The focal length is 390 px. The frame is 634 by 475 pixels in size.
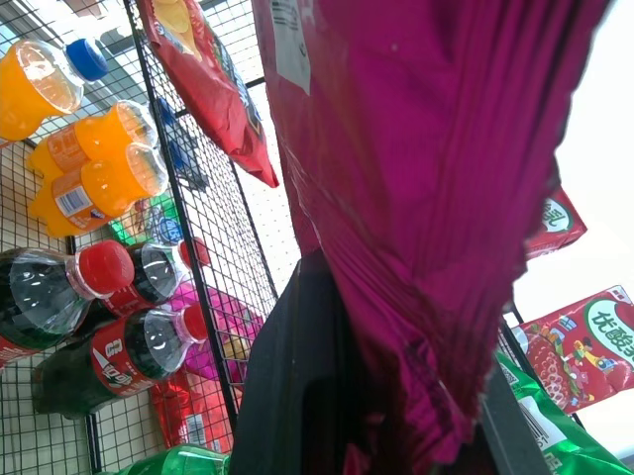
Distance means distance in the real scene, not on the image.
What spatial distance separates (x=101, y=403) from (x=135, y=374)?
0.194ft

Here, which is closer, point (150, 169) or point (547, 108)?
point (547, 108)

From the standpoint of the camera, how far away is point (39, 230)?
0.40 meters

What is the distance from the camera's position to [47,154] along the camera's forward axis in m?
0.41

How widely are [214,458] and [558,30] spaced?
330 mm

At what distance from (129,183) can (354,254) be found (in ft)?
1.27

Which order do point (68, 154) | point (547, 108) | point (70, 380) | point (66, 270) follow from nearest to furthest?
point (547, 108) < point (66, 270) < point (70, 380) < point (68, 154)

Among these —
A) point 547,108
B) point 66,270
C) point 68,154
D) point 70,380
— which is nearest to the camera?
point 547,108

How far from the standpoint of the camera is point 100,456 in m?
0.36

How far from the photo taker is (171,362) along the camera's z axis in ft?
1.05

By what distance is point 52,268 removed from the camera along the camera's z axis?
0.802 feet

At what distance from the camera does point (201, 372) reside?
0.47m

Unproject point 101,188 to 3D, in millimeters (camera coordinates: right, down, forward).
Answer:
(-212, -47, 389)

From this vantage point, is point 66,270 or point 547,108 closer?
point 547,108

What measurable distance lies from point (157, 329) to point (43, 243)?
0.609 feet

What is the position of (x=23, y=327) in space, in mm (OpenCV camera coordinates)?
(-179, 57, 238)

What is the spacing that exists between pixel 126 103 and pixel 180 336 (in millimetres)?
264

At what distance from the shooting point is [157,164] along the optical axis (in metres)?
0.42

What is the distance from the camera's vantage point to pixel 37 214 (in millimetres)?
390

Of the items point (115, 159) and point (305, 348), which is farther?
point (115, 159)

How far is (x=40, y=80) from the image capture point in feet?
1.04

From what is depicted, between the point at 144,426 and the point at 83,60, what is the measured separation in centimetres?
36.4

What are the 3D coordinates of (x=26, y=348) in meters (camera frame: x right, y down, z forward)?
(-0.189, 0.075, 0.253)
